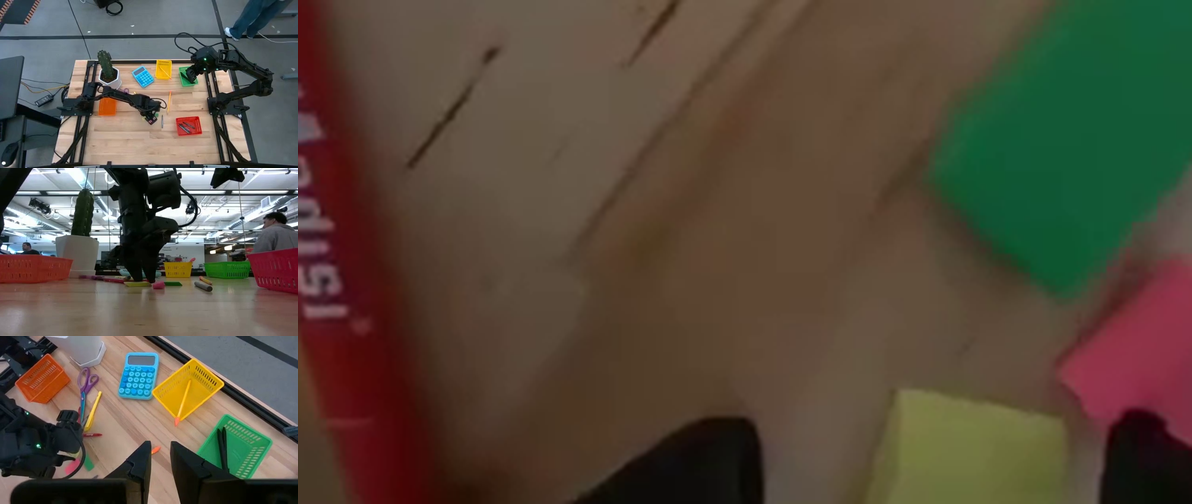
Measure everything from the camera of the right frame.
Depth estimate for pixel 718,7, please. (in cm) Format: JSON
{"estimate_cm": 8.0}

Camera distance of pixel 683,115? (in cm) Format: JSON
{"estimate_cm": 8.2}

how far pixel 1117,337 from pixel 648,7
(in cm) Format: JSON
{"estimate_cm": 5.0}

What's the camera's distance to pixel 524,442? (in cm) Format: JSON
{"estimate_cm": 8.8}

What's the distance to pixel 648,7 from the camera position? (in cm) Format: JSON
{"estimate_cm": 8.0}

